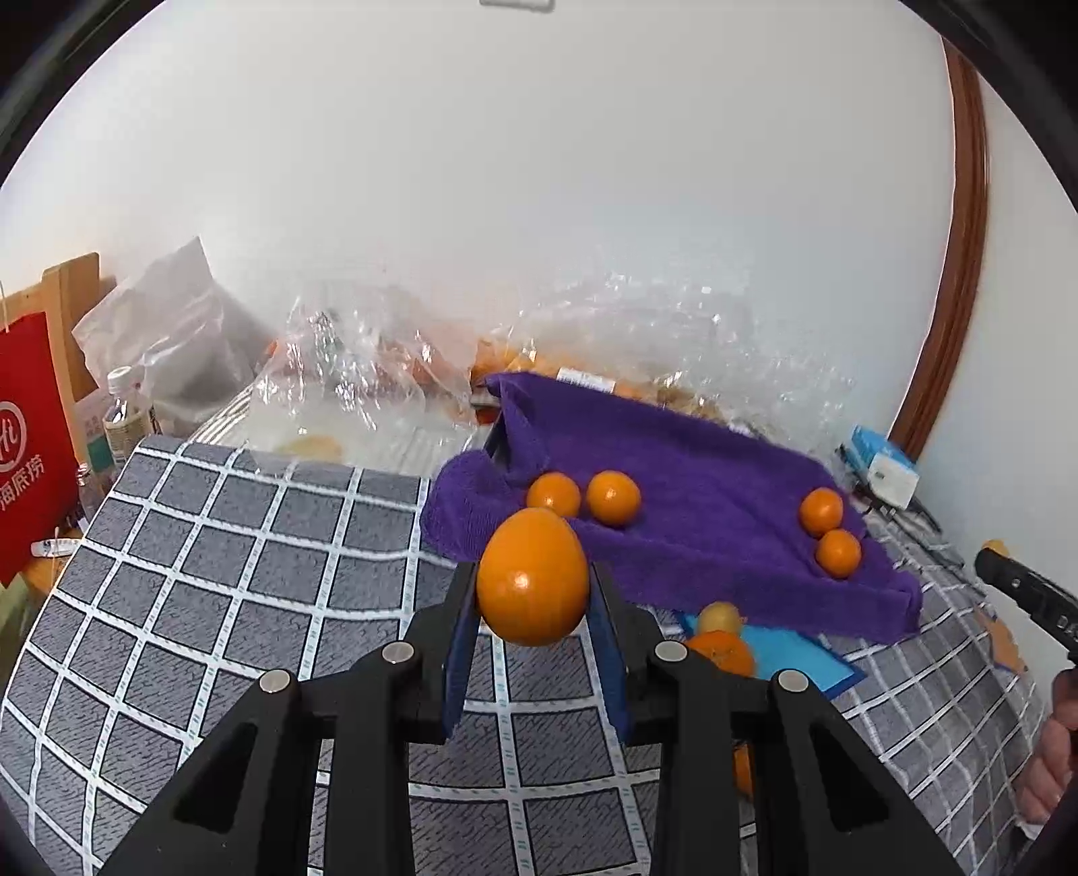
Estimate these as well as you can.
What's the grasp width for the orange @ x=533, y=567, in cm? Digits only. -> 3.0
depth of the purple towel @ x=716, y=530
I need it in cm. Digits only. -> 27.9
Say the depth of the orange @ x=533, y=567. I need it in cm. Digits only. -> 10.3
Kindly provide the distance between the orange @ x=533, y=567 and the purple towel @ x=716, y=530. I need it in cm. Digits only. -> 22.2
